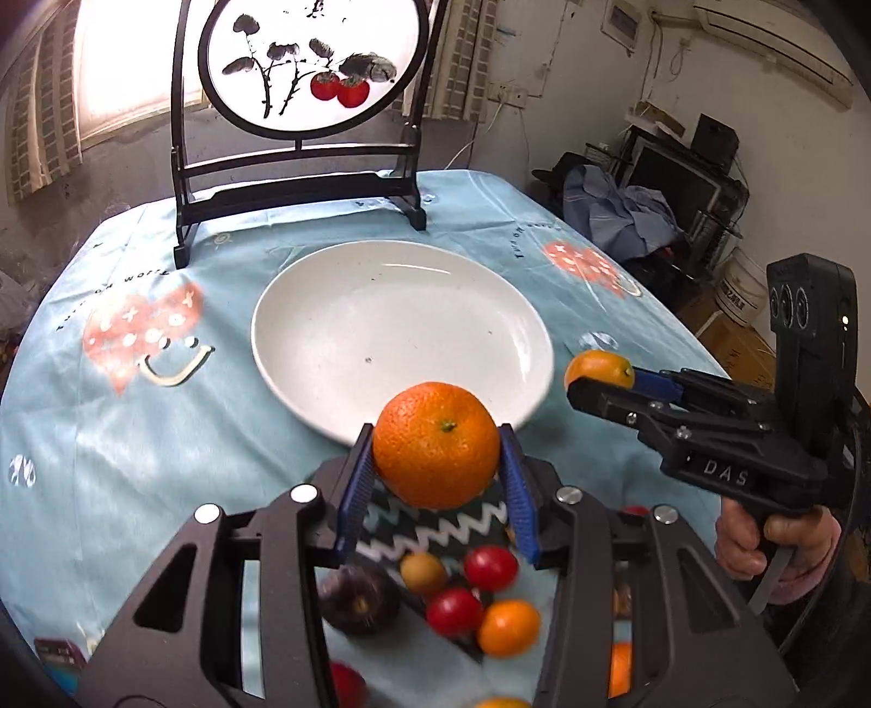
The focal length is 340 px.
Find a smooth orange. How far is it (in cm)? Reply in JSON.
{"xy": [436, 436], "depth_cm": 10.0}
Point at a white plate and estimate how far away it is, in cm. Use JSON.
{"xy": [364, 321], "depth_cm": 30.4}
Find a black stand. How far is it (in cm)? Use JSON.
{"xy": [358, 185], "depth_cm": 45.1}
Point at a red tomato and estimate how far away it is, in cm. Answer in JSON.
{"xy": [491, 566], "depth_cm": 15.7}
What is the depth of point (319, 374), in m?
0.248
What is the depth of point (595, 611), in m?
0.038
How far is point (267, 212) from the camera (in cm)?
43.6
